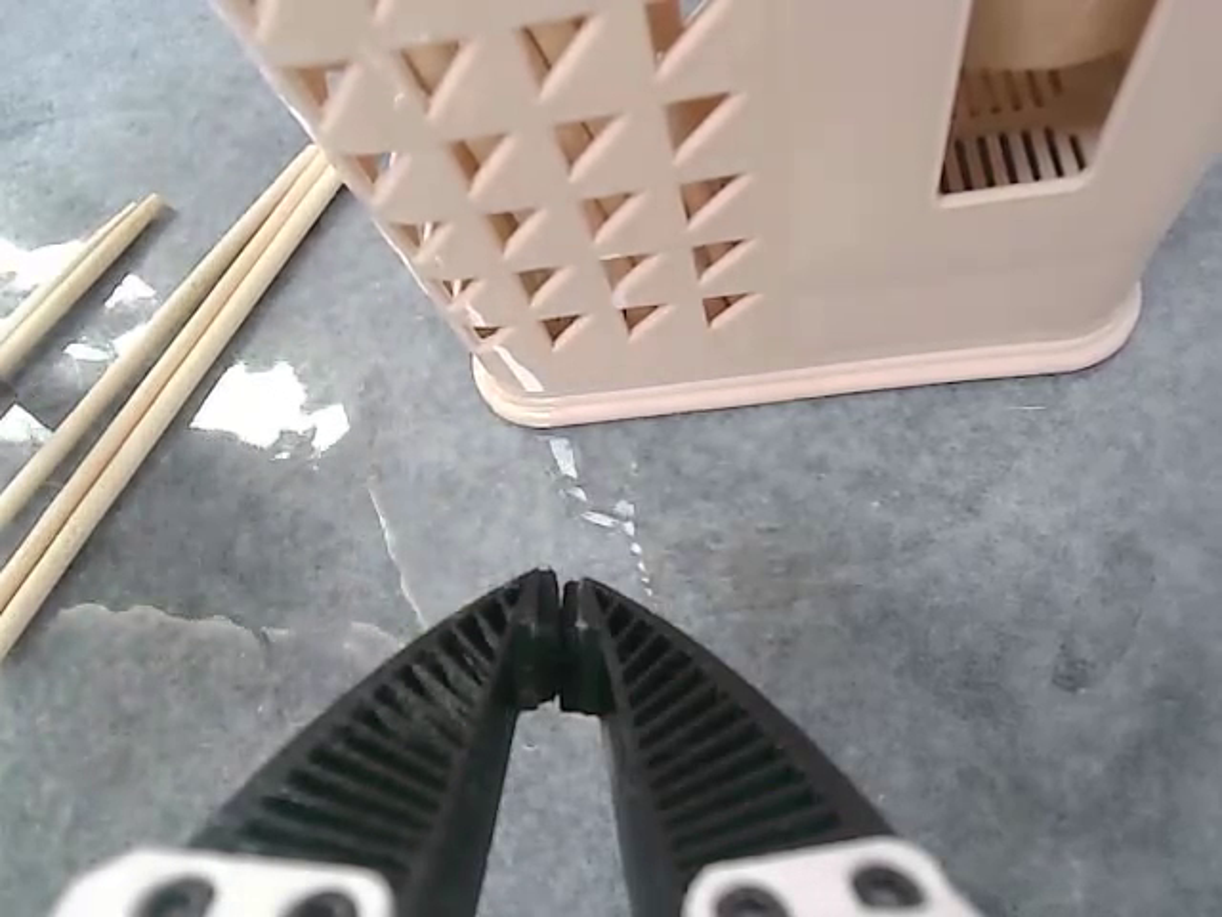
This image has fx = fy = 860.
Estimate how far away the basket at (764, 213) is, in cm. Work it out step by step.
Real size ≈ 13.0 cm
Edges: (373, 213), (1177, 213)
Size in the image = 1177 - 373 = 804 px
Distance = focal length × real size / size in the image = 860 × 13.0 / 804 = 13.9 cm
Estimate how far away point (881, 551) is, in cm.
17.3
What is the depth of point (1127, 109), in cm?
12.0
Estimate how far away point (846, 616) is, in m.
0.169
